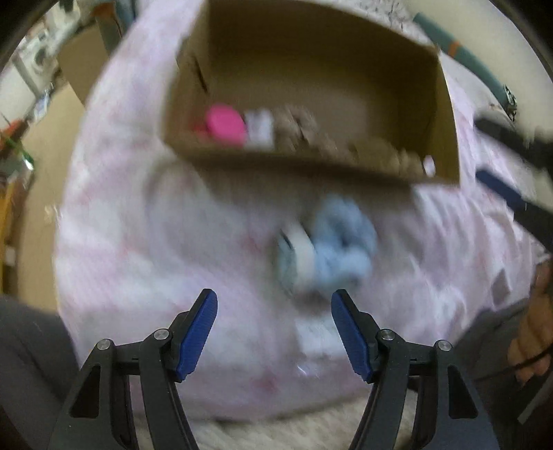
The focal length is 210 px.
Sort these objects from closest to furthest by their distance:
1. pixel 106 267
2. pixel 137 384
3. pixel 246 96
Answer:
pixel 137 384
pixel 106 267
pixel 246 96

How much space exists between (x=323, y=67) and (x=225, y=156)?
197mm

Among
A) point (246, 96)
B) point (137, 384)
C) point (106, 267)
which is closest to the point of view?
point (137, 384)

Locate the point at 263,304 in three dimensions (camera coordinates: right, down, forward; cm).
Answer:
(-0.9, 5.7, 17.1)

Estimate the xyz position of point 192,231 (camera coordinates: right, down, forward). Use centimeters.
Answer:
(-7.3, -0.4, 18.0)

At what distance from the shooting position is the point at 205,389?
138 mm

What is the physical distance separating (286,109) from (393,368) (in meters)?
0.253

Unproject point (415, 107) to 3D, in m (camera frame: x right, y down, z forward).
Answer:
(0.195, -0.176, 0.207)

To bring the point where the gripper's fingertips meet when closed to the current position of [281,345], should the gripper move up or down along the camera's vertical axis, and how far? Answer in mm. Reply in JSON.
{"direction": "down", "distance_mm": 55}

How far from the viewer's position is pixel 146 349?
2.42 inches

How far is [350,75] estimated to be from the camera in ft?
0.719

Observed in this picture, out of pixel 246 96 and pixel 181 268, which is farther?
pixel 246 96

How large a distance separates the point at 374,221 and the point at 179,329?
7.92 inches

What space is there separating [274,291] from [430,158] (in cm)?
24.2

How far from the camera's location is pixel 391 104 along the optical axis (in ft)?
0.759

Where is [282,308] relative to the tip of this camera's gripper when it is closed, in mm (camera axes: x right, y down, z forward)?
(7, 27, 40)

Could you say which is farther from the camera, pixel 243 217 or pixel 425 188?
pixel 425 188

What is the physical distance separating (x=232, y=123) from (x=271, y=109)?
0.201ft

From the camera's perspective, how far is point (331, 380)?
6.17 inches

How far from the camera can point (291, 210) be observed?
20.0 cm

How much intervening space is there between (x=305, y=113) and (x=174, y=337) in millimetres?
248

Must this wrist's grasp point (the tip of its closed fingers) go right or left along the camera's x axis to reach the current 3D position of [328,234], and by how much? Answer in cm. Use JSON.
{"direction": "right", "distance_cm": 4.3}

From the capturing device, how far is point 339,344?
0.500ft

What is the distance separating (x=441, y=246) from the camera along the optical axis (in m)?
0.209

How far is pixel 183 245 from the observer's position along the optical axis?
0.176m

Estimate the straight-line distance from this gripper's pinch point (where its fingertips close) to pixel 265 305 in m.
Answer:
0.047
